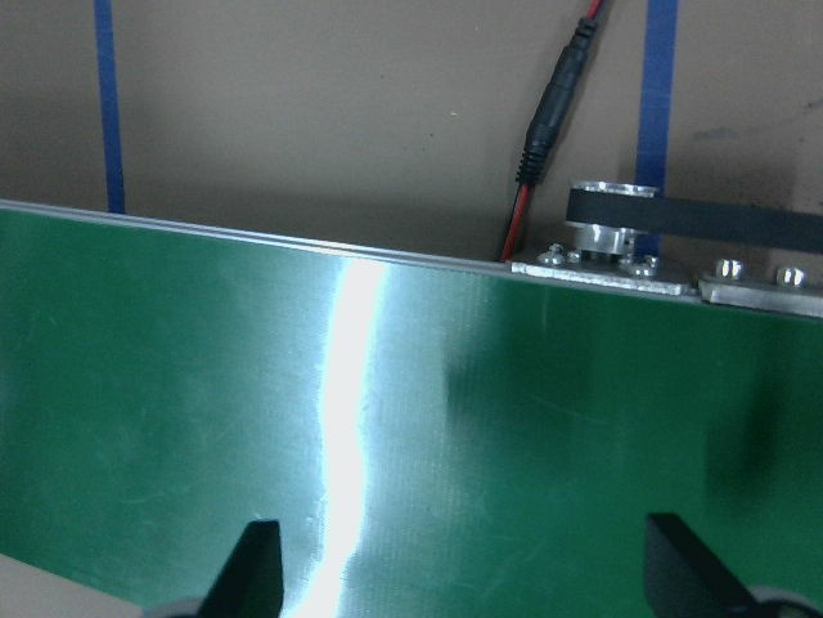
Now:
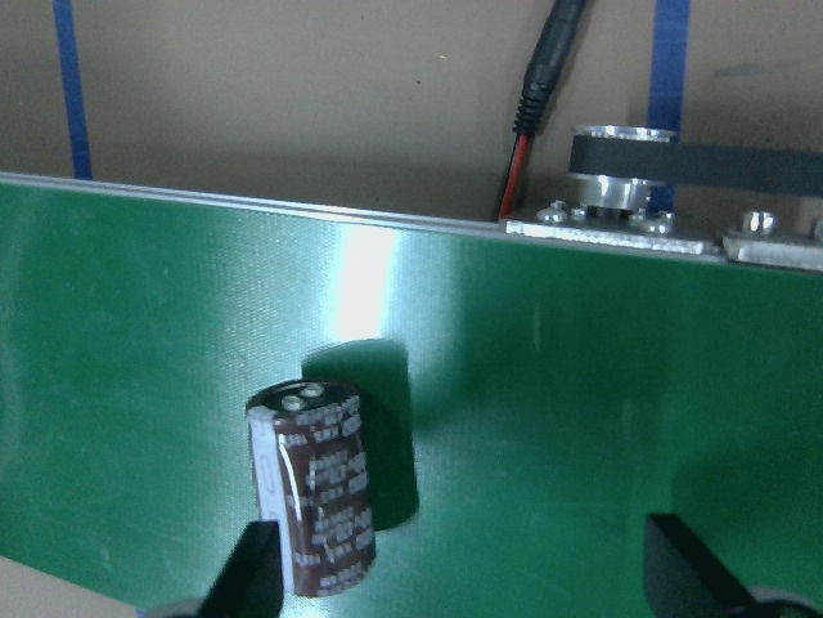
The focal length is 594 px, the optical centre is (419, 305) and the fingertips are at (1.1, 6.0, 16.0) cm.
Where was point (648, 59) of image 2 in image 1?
[636, 122]
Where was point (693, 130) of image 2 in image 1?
[675, 185]
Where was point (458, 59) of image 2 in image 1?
[467, 117]
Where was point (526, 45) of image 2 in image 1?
[528, 107]
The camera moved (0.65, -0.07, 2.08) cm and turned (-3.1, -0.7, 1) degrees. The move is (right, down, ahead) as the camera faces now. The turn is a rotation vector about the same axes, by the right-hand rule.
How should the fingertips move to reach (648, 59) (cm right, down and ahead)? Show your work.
In image 1: (636, 122)
Lens distortion: small
Without the rotation = (636, 122) rotated by (3.1, 0.7, -1) degrees = (645, 81)
Disparity in y = 81 - 59 = 22 px
Pixels from centre = 81 - 305 = -224 px
Depth = (focal length · move down - pixels from centre · move ahead) / disparity = (594 · (-0.07) - (-224) · 2.08) / 22 = (-41.58 - (-465.92)) / 22 = 424.34 / 22 = 19.3 cm
Right of the camera = (x - centre x) · depth / focal length = (648 - 419) · 19.3 / 594 = 7.4 cm
Down from the camera = (y - centre y) · depth / focal length = (59 - 305) · 19.3 / 594 = -8.0 cm
Offset = (right, down, depth) - fingertips = (7.4, -8.0, 19.3) - (1.1, 6.0, 16.0) = (6.3, -14.0, 3.3) cm
Is that point where the fingertips would close? no
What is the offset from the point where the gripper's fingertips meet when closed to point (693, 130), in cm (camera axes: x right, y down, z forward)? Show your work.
In image 1: (675, 185)
Lens distortion: small
Without the rotation = (675, 185) rotated by (3.1, 0.7, -1) degrees = (685, 146)
Disparity in y = 146 - 130 = 16 px
Pixels from centre = 146 - 305 = -159 px
Depth = (focal length · move down - pixels from centre · move ahead) / disparity = (594 · (-0.07) - (-159) · 2.08) / 16 = (-41.58 - (-330.72)) / 16 = 289.14 / 16 = 18.1 cm
Right of the camera = (x - centre x) · depth / focal length = (693 - 419) · 18.1 / 594 = 8.3 cm
Down from the camera = (y - centre y) · depth / focal length = (130 - 305) · 18.1 / 594 = -5.3 cm
Offset = (right, down, depth) - fingertips = (8.3, -5.3, 18.1) - (1.1, 6.0, 16.0) = (7.2, -11.3, 2.1) cm
Is that point where the fingertips would close? no
